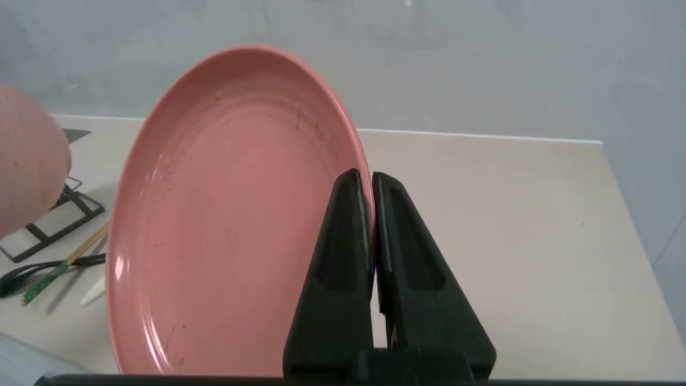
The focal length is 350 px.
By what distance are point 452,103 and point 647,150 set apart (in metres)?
0.34

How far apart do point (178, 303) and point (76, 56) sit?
106.1 cm

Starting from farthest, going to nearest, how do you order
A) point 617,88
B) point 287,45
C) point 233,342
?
point 287,45, point 617,88, point 233,342

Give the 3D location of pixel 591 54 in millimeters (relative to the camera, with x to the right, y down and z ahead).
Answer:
(393, -214, 545)

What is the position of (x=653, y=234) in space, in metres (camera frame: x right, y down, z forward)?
(0.622, 0.086, 0.691)

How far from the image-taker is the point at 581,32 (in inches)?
20.99

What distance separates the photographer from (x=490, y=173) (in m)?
0.62

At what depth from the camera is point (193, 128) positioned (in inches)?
7.72

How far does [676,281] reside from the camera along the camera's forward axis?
737 millimetres

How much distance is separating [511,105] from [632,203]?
0.31 metres

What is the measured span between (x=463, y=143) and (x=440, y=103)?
9.1 cm

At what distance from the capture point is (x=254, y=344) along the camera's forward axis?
158 mm

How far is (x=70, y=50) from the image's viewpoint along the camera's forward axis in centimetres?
93.5

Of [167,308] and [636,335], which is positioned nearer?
[167,308]

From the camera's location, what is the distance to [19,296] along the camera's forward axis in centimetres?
51.4

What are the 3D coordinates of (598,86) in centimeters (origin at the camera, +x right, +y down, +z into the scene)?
(42.2, -17.1, 56.8)

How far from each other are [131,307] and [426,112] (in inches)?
24.40

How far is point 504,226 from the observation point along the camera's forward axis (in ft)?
1.73

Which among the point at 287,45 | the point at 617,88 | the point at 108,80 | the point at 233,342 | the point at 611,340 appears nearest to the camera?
the point at 233,342

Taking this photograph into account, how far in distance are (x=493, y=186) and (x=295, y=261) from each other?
1.714 feet

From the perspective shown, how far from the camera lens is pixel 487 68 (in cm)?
60.9

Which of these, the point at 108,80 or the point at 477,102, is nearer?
the point at 477,102

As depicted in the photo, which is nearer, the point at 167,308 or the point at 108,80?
the point at 167,308
